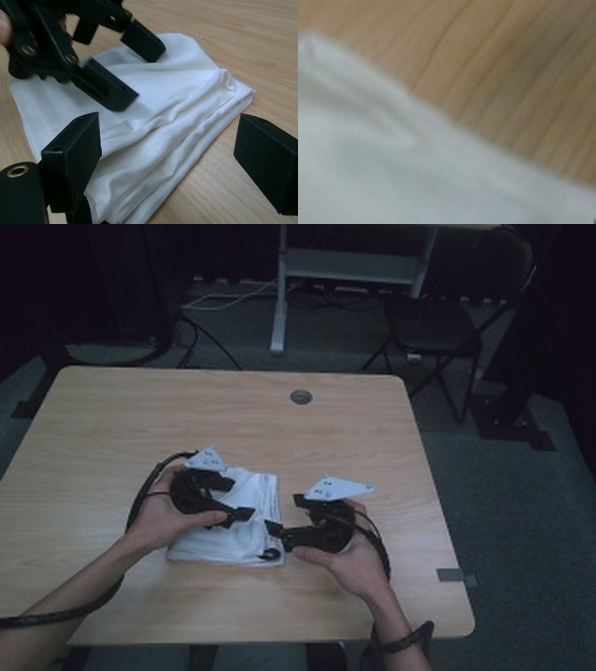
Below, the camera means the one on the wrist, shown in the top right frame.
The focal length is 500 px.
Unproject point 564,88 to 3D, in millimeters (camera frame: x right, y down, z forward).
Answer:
(43, -8, 200)

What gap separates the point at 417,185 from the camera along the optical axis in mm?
152

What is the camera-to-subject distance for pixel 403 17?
0.204m

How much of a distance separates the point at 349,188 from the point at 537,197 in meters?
0.058

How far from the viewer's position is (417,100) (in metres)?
0.176

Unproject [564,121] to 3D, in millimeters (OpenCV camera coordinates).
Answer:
(41, 4, 189)

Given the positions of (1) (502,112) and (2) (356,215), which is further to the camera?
(1) (502,112)

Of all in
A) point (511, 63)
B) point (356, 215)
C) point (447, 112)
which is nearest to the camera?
point (356, 215)

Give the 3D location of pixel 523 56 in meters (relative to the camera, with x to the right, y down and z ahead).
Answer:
(0.028, -0.021, 0.206)

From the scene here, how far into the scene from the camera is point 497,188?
15.9 cm

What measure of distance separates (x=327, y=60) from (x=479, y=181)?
6.7 cm

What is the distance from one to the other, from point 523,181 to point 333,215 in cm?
6.1

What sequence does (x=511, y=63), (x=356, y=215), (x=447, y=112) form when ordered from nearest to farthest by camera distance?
(x=356, y=215) → (x=447, y=112) → (x=511, y=63)

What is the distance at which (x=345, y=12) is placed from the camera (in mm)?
197

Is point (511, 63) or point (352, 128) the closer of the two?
point (352, 128)

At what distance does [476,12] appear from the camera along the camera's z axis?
216 mm

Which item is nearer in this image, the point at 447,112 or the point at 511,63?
the point at 447,112

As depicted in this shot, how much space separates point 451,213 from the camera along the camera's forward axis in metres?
0.149

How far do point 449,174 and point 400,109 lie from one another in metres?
0.028

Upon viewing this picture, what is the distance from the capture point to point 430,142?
0.536 feet

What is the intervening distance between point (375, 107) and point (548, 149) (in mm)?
61

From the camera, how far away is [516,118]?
0.604ft

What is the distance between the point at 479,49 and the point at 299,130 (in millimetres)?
81
